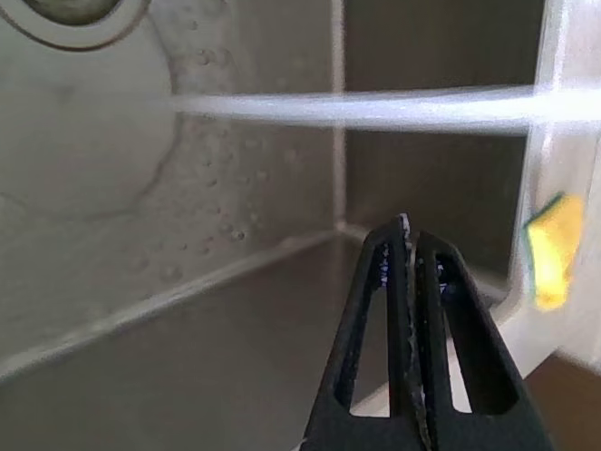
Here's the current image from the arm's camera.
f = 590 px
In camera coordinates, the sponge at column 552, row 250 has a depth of 0.490 meters.
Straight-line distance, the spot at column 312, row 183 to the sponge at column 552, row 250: 0.236 meters.
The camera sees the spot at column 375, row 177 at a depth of 0.582 meters.
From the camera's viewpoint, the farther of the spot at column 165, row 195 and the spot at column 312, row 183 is the spot at column 312, row 183.
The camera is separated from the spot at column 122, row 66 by 0.432 meters.
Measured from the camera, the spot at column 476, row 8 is 0.469 meters away.
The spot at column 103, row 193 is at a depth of 0.443 meters.
